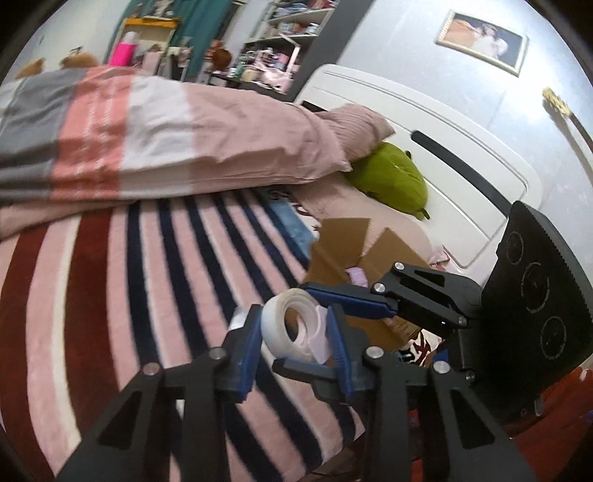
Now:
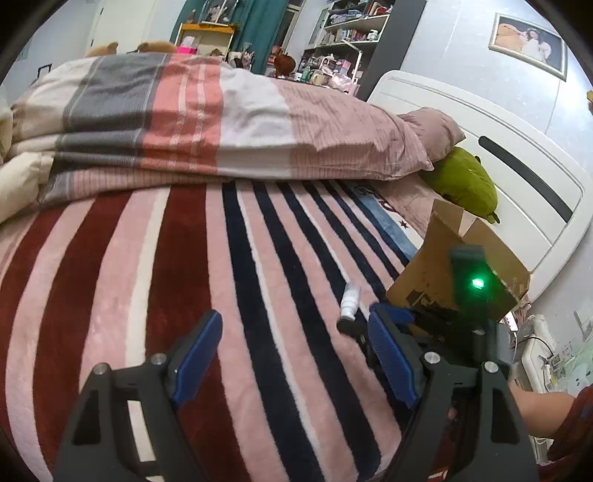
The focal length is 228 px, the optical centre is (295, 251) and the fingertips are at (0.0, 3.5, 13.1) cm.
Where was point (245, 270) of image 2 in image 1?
[139, 301]
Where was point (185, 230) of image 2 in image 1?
[89, 263]
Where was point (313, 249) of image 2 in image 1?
[207, 271]
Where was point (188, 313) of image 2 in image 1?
[94, 348]
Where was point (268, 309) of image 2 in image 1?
[157, 340]
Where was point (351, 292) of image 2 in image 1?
[238, 317]
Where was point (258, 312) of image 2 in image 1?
[149, 344]
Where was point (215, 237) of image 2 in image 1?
[115, 268]
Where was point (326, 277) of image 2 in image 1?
[218, 300]
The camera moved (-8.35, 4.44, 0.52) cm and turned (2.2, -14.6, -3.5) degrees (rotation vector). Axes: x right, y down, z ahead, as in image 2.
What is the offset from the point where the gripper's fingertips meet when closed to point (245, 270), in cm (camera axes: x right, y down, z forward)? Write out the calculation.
Match in image 1: (139, 301)
Lens distortion: too large to triangulate
Depth by eye ≈ 29.4 cm
Right of the camera ≈ -6.5 cm
Down from the camera ≈ 2.6 cm
Offset = (right, down, depth) − fingertips = (-6.5, 2.6, 29.4) − (0.0, 3.5, 13.1) = (-6.5, -0.9, 16.3) cm
If I closed now, would that point be between the fingertips? no
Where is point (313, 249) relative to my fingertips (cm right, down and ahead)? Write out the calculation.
Match in image 1: (207, 271)
Lens distortion: too large to triangulate
Depth by eye ≈ 37.5 cm
Right of the camera = (x − centre x) × depth / focal length = (313 − 295) × 37.5 / 228 = 3.0 cm
Down from the camera = (y − centre y) × depth / focal length = (249 − 251) × 37.5 / 228 = -0.3 cm
Offset = (right, down, depth) − fingertips = (3.0, -0.3, 37.5) − (0.0, 3.5, 13.1) = (3.0, -3.8, 24.4) cm
If I closed now, would that point be between the fingertips? no
